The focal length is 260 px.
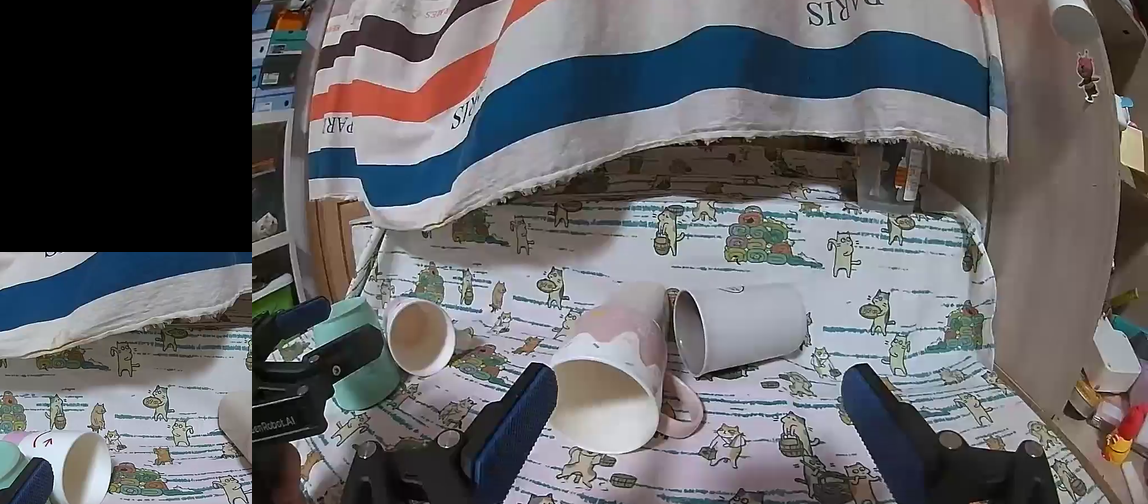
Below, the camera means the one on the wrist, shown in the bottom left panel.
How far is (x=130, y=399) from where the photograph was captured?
0.387 meters

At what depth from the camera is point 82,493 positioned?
0.248 m

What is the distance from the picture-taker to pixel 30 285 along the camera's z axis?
0.322 m

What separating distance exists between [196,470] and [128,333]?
0.207 meters

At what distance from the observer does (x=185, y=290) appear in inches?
10.21

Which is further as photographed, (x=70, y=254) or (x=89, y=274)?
(x=70, y=254)

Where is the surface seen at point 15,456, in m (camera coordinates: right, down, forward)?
(-0.081, 0.055, 0.173)

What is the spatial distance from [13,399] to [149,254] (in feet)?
0.978

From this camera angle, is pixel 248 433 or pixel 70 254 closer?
pixel 248 433

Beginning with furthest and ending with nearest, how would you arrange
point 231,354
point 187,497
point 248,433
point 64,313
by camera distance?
1. point 231,354
2. point 64,313
3. point 248,433
4. point 187,497

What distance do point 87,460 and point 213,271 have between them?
9.44 inches

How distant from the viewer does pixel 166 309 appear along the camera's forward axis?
26.8 cm

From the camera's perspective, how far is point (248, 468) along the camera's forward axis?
277 millimetres

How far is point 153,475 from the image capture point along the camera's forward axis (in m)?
0.286

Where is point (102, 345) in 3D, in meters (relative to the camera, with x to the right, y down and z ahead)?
(-0.034, -0.047, 0.381)

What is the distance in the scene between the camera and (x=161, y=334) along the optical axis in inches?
14.58

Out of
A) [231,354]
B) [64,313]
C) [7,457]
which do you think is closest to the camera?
[7,457]

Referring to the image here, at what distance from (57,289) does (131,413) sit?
202mm

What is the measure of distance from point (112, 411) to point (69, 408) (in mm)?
65

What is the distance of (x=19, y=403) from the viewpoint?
396mm

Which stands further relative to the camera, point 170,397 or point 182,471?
point 170,397

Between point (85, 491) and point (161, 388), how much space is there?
192mm

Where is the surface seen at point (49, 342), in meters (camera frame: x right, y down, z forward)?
(-0.092, -0.042, 0.306)
